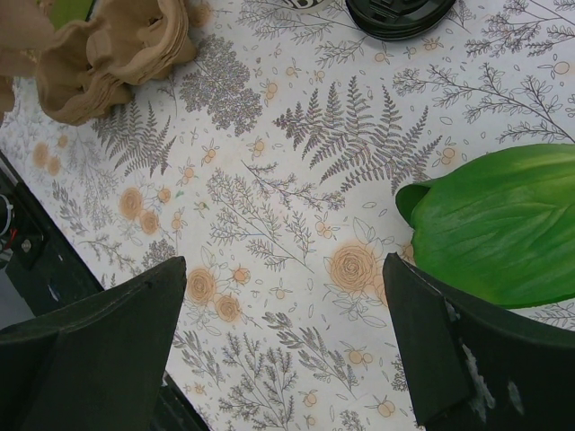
How much more forward travel do the fingers need to be level with the black lid near x=388, y=20? (in centimetres) Leave out the unit. -> 22.7
Report the distance the green leaf near x=494, y=222 lies ahead of the fingertips along the gripper's heading. (in centimetres) Leave out the unit. -> 5.2
Sideways, where's the green leaf near x=494, y=222 compared to the fingertips? (in centimetres) -> 12.4 to the right
